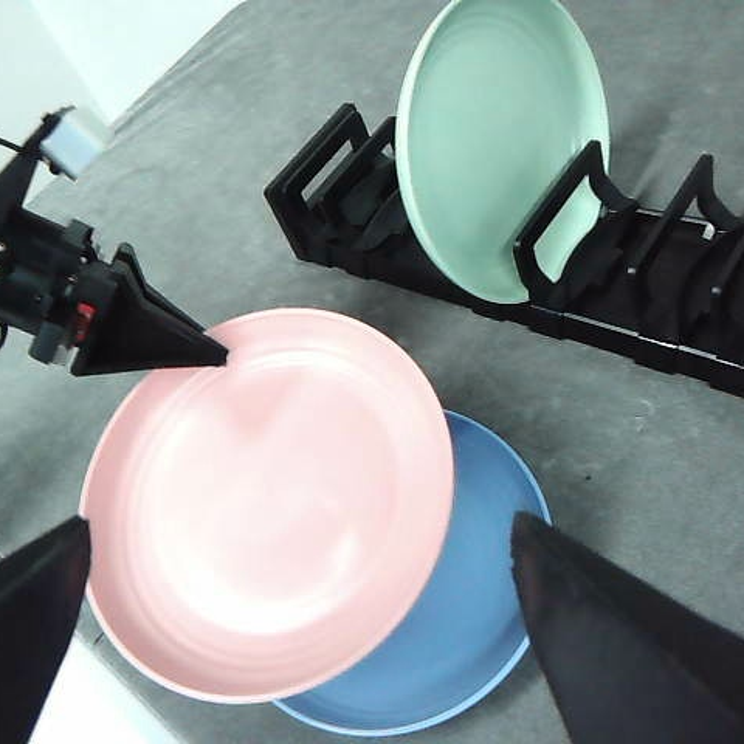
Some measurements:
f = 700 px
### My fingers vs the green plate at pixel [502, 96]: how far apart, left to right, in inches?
5.3in to the right to line up with the green plate at pixel [502, 96].

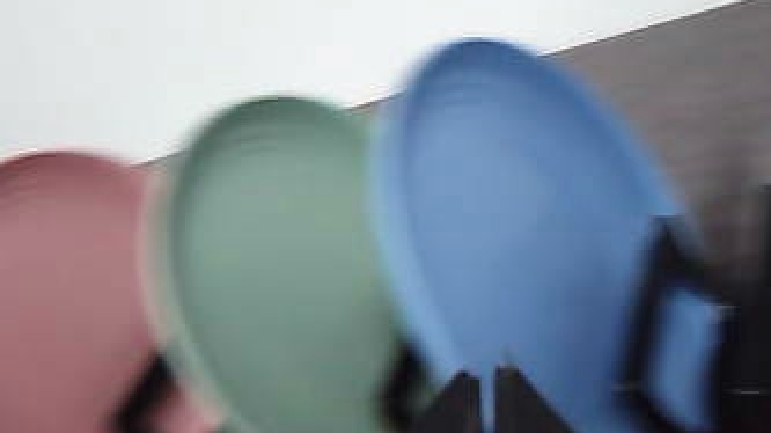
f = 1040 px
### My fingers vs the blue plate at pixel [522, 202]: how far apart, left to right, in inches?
0.7in to the right to line up with the blue plate at pixel [522, 202].

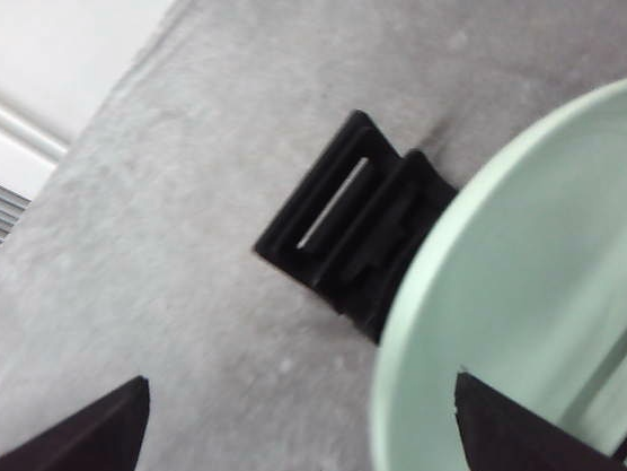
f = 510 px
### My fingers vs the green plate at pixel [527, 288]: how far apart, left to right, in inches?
3.3in to the right to line up with the green plate at pixel [527, 288].

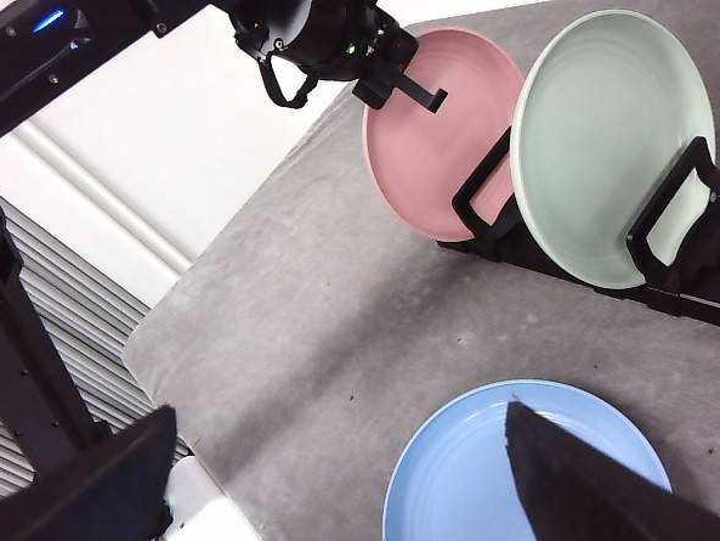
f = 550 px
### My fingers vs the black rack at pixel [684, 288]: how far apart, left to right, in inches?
9.9in to the right to line up with the black rack at pixel [684, 288].

